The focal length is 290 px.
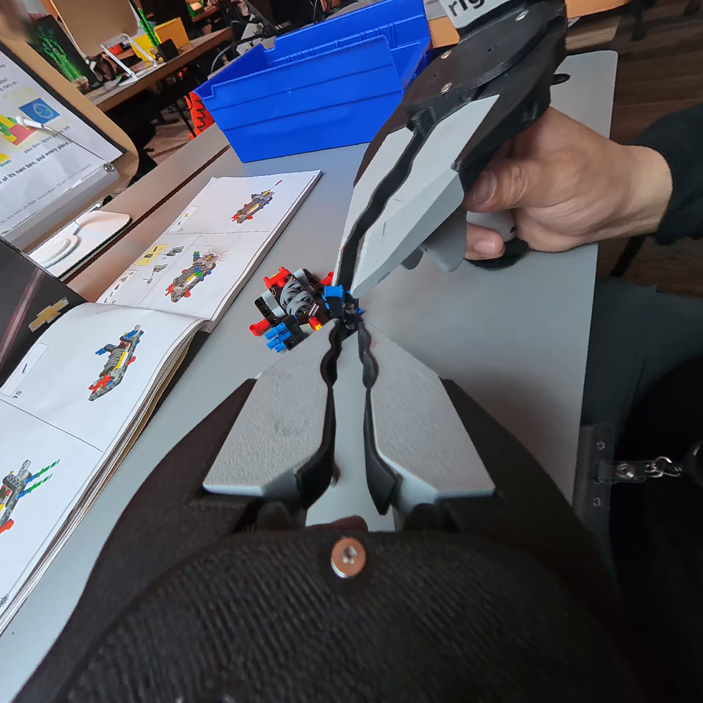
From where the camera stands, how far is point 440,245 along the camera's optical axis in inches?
5.87

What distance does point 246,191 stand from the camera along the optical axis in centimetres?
41.3

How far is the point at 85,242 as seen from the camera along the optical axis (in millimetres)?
466

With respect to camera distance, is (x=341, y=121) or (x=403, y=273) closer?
(x=403, y=273)

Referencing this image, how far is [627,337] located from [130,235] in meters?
0.636

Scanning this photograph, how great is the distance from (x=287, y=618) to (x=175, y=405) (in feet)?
0.741

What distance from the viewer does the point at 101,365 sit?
0.887ft

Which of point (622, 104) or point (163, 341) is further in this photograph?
point (622, 104)

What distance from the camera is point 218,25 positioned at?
391.7 cm

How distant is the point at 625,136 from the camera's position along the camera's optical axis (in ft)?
4.465

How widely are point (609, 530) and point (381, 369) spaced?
215 mm

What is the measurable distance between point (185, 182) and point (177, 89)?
5.628ft

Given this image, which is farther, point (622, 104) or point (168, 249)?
point (622, 104)

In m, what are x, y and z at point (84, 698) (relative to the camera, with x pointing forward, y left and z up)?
(0.037, 0.033, -0.043)

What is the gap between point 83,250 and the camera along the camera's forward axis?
1.472ft

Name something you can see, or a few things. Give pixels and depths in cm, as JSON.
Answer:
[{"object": "small black connector", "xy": [348, 319], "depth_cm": 14.2}, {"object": "open instruction booklet", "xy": [213, 247], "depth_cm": 34.4}, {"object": "blue pin", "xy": [333, 292], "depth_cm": 13.8}, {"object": "grey table", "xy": [475, 342], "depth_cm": 19.5}]

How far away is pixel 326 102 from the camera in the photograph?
379 mm

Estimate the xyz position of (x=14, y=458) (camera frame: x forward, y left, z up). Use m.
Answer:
(0.236, 0.270, -0.085)
